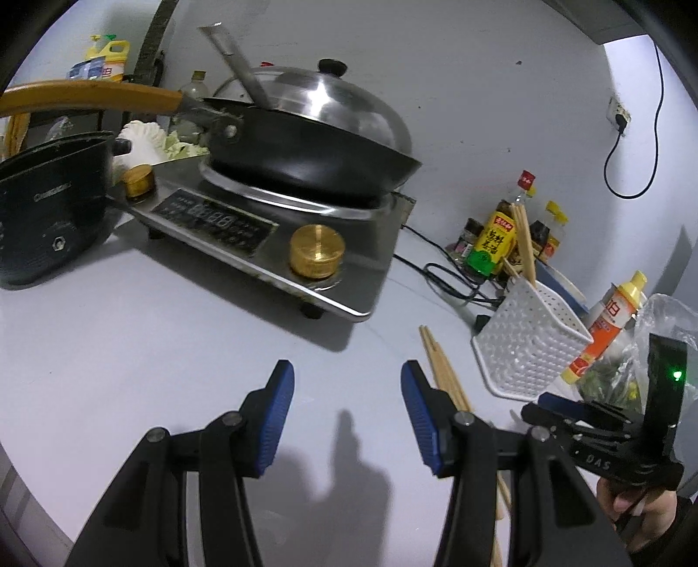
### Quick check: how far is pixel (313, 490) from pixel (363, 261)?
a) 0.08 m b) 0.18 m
b

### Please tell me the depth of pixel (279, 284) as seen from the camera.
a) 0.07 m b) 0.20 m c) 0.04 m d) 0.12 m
b

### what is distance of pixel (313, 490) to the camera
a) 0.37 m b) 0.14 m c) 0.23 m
b

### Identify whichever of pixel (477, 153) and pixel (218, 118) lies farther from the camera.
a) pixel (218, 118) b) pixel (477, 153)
b

